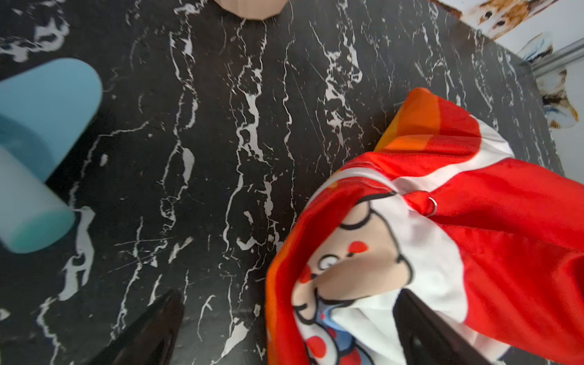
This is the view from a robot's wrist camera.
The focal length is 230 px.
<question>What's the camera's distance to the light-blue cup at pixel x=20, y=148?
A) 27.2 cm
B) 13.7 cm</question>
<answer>B)</answer>
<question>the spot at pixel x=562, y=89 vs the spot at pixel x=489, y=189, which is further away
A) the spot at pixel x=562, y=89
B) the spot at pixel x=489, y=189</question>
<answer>A)</answer>
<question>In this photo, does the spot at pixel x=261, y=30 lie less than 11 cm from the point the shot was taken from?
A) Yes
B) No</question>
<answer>B)</answer>
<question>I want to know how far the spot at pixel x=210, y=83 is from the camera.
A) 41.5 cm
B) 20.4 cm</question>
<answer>B)</answer>
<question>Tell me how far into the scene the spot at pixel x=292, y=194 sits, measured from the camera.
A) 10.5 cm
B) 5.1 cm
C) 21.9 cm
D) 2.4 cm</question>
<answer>C)</answer>
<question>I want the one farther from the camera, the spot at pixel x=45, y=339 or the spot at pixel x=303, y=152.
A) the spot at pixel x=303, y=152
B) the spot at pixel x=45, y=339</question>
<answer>A)</answer>
